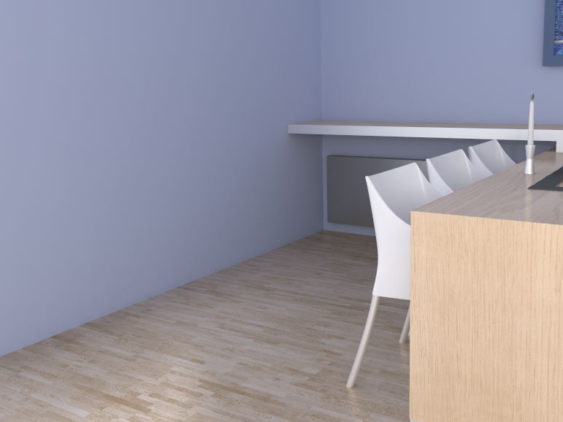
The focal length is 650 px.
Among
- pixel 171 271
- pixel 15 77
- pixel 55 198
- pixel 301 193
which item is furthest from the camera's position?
pixel 301 193

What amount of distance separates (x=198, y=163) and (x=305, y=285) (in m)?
0.93

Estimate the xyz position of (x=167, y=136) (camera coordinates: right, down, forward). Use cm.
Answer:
(-61, -40, 351)

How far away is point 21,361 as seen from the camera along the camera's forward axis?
2752 mm

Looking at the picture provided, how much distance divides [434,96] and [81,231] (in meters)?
2.48

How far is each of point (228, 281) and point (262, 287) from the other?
0.23 m

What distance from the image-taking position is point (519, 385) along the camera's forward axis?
1918 mm

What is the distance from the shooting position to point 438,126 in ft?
12.9

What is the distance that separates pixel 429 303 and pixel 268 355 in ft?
3.03

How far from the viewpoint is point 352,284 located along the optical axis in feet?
11.9

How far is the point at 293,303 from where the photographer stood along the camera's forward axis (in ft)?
11.0

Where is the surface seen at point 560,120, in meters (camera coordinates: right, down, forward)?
(1.71, -0.55, 3.89)

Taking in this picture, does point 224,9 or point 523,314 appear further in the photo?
point 224,9

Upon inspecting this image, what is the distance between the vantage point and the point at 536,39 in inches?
153

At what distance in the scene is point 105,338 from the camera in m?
2.97

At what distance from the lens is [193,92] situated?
3.64 metres

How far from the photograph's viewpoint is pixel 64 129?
2962mm

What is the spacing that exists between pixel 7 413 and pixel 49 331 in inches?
27.8

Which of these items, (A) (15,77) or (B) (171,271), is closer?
(A) (15,77)

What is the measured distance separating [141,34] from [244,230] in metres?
1.43

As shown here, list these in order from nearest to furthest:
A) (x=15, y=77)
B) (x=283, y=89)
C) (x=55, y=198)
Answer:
(x=15, y=77)
(x=55, y=198)
(x=283, y=89)

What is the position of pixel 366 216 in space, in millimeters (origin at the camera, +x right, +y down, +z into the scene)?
(614, 39, 4675)

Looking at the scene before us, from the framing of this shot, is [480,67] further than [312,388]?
Yes
